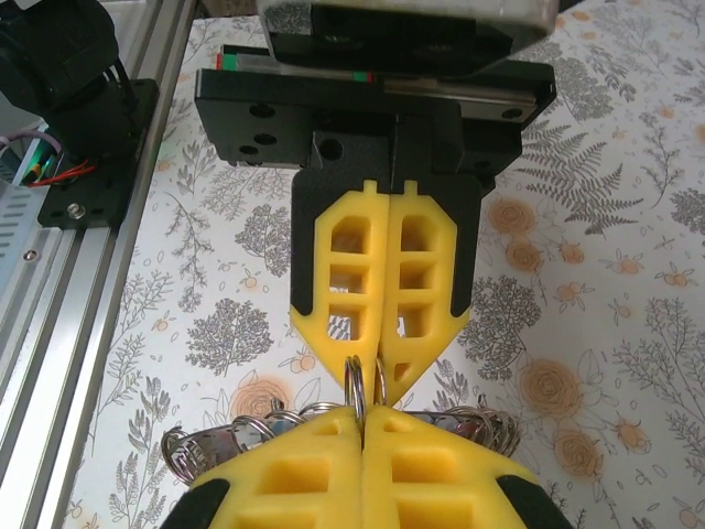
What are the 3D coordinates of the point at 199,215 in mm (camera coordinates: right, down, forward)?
(-136, -43, 376)

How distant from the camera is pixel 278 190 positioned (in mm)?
390

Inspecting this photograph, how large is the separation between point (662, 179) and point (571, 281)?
0.154 meters

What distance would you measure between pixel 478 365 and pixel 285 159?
0.712 feet

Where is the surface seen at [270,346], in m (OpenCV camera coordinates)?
(-0.061, 0.059, 0.309)

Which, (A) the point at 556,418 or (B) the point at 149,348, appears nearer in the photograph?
(A) the point at 556,418

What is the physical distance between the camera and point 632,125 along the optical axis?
0.426 meters

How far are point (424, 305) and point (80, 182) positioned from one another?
386 millimetres

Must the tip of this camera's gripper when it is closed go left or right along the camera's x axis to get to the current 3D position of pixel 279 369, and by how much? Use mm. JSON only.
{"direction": "left", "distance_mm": 54}

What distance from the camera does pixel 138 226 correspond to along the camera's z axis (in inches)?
14.70

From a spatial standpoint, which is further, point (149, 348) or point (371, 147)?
point (149, 348)

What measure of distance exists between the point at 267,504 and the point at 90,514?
27.2 cm

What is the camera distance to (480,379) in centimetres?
29.3

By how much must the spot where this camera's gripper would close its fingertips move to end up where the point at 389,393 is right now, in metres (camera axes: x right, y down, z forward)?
(0.008, 0.001, 0.029)

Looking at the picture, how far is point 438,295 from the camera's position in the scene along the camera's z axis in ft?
0.394

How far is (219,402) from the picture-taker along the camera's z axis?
28.8 centimetres

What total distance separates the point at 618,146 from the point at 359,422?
439 mm

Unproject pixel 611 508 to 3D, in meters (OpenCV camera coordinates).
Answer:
(0.151, 0.144, 0.250)

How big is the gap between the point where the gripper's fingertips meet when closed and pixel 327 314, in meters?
0.033

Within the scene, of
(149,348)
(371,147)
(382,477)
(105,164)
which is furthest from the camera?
(105,164)

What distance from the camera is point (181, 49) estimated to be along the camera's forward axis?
51.6cm

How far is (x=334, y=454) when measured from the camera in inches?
2.76

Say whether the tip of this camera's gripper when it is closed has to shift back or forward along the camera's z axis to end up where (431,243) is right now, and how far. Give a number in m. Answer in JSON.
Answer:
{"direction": "forward", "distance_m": 0.028}

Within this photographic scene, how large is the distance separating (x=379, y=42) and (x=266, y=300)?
26.9cm

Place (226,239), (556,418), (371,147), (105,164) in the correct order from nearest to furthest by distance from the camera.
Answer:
(371,147) < (556,418) < (226,239) < (105,164)

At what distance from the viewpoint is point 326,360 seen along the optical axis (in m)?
0.117

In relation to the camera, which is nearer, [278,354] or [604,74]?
[278,354]
